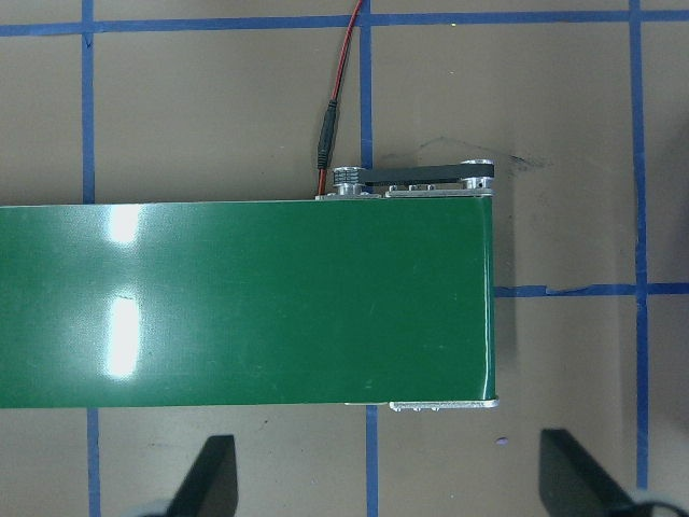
Seen from the camera, the spot at (266,256) lies at a depth of 36.9 cm.
A straight line from the spot at (281,67) to the spot at (300,177) would be 9.7 cm long.
Seen from the camera, the spot at (645,432) lies at a depth of 43.7 cm.
The camera is separated from the spot at (300,177) by 43.3 cm.
The camera is separated from the spot at (182,121) by 43.2 cm.
The spot at (266,256) lies at a distance from the spot at (335,31) of about 21.1 cm.
The estimated depth of the spot at (335,31) from the camera is 43.2 cm.
